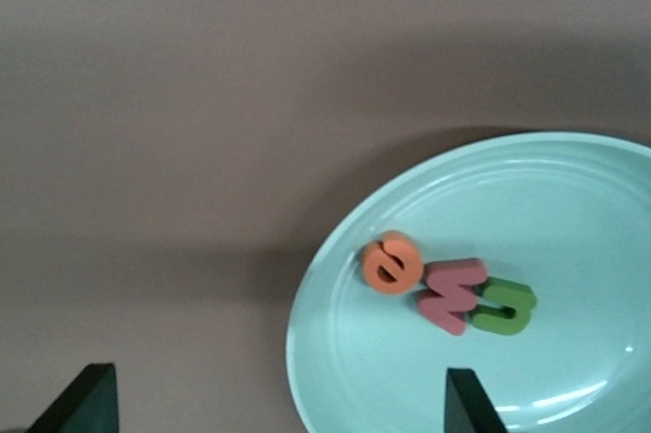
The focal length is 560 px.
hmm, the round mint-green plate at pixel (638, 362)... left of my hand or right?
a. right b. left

a.

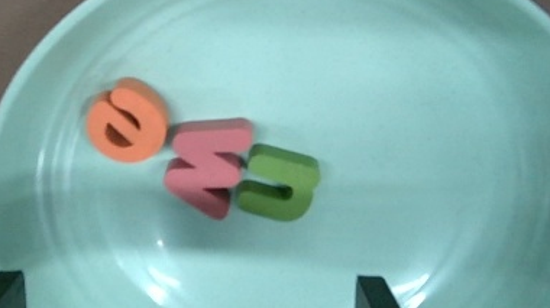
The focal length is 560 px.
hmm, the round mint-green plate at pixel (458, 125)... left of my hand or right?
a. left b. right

b.

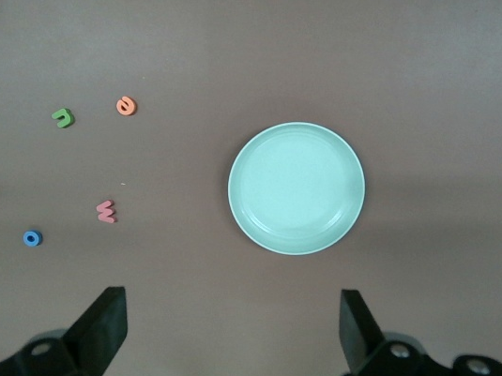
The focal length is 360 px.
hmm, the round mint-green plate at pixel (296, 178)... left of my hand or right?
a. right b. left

a.

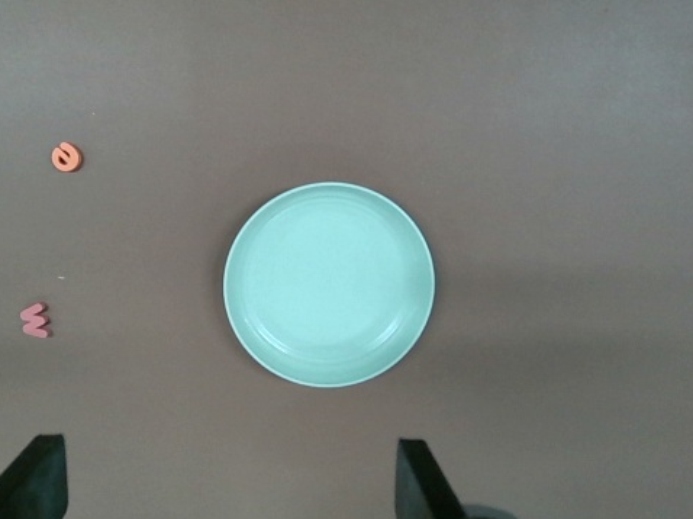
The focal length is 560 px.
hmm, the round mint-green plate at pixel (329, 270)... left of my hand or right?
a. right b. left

a.

